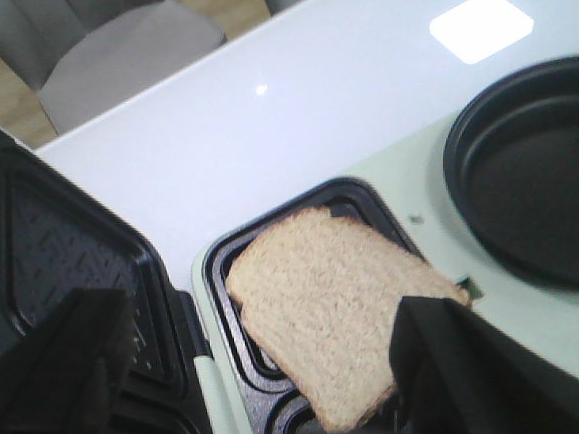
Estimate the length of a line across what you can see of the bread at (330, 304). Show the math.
Physical size ≈ 10.1 cm
Edges: (280, 367), (384, 238)
Apparent size = sqrt((384 - 280)^2 + (367 - 238)^2) = 166 px
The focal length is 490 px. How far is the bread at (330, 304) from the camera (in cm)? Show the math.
Distance from the camera = focal length * physical size / apparent size = 490 * 10.1 / 166 = 29.8 cm
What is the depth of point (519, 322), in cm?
26.9
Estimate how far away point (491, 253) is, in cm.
28.9
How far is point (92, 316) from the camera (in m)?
0.10
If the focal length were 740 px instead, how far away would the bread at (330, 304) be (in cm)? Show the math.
Distance from the camera = focal length * physical size / apparent size = 740 * 10.1 / 166 = 45.0 cm
